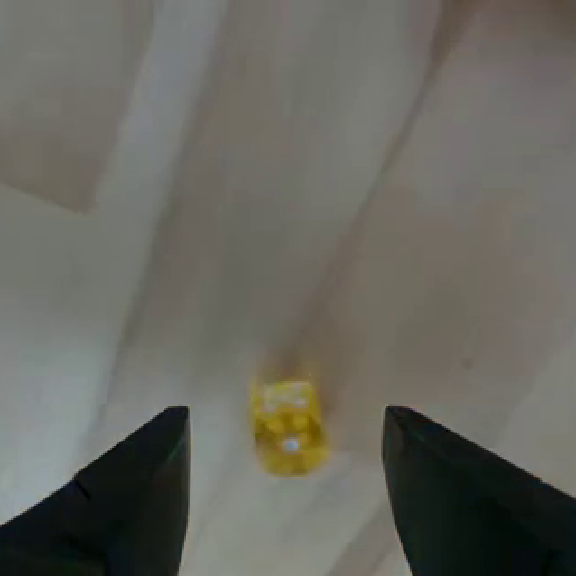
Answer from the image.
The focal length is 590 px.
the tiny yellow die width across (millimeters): 15
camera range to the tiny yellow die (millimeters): 130
